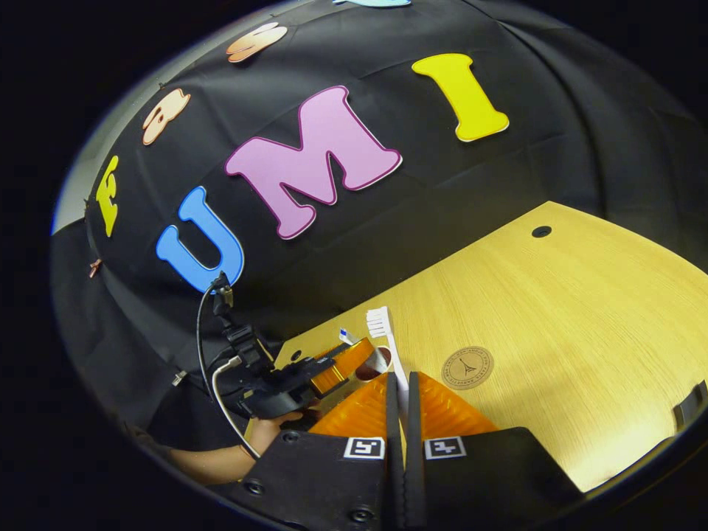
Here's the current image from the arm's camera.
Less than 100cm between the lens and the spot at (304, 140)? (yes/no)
Yes
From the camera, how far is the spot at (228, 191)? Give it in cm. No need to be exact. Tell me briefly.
Roughly 50cm from the viewpoint.
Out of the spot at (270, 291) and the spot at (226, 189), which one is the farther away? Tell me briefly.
My answer is the spot at (270, 291).
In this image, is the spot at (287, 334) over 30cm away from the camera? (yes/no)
Yes
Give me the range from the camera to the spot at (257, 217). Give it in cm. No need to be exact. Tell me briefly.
It's about 54cm away.
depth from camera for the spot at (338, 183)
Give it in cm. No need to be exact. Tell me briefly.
Roughly 51cm.
